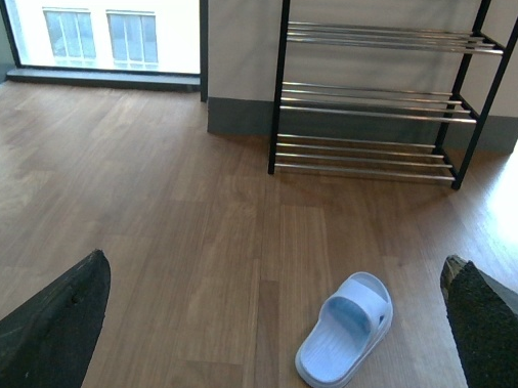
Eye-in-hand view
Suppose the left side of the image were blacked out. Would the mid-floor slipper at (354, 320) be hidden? No.
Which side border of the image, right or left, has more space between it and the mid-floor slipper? Left.
